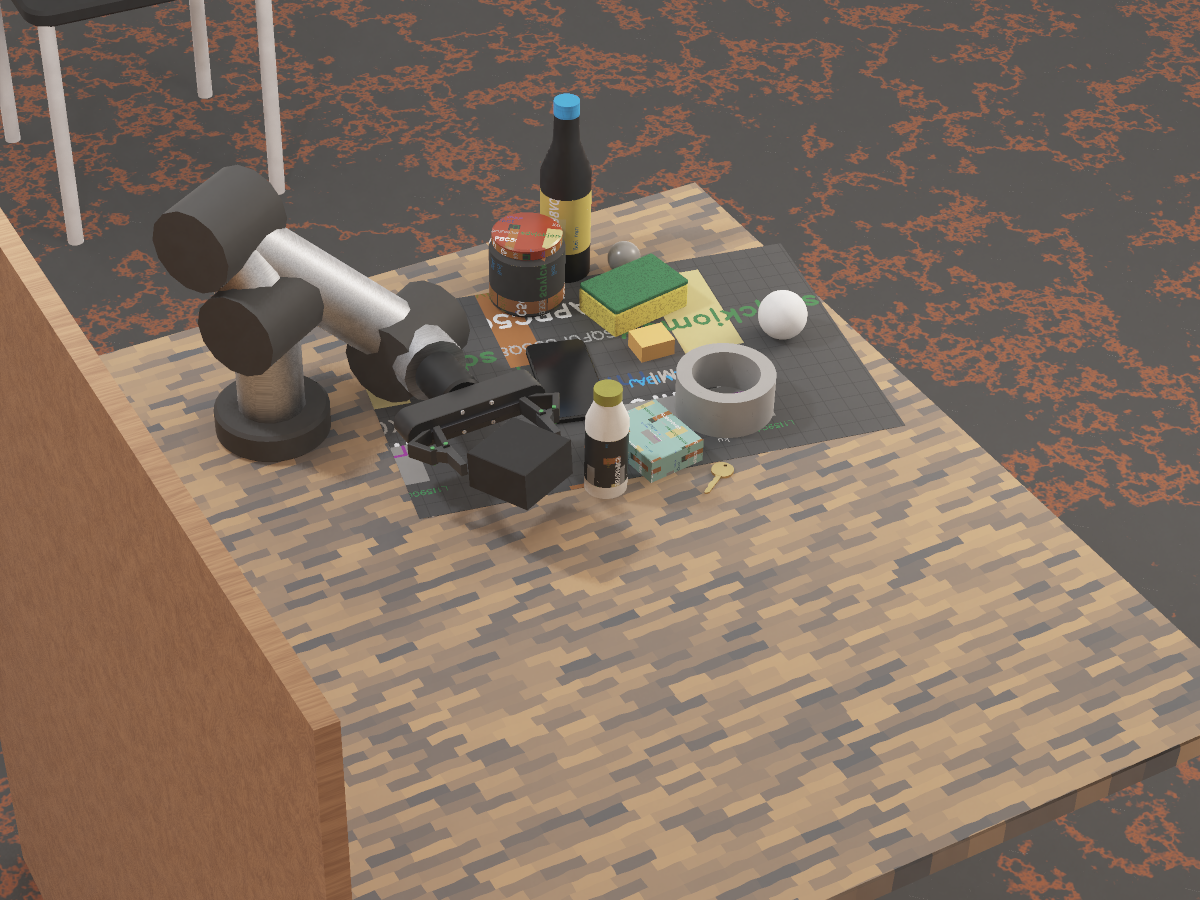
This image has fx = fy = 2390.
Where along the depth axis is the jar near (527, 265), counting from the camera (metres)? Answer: 2.73
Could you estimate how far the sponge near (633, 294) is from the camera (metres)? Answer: 2.75
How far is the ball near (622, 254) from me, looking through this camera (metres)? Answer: 2.82
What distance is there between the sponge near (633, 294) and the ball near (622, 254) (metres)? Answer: 0.09
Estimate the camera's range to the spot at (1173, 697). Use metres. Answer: 2.31
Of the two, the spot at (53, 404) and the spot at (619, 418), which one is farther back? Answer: spot at (619, 418)
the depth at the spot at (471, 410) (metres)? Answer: 2.49
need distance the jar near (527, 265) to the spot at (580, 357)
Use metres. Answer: 0.12
